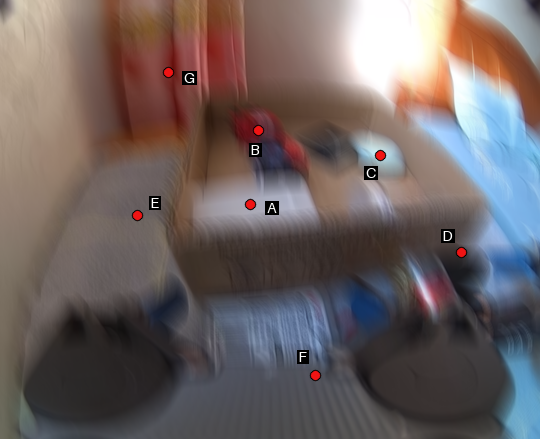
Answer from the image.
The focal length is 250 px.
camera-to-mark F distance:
54mm
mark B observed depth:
268mm
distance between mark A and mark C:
183mm
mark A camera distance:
165mm
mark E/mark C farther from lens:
Mark C
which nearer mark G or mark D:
Mark D
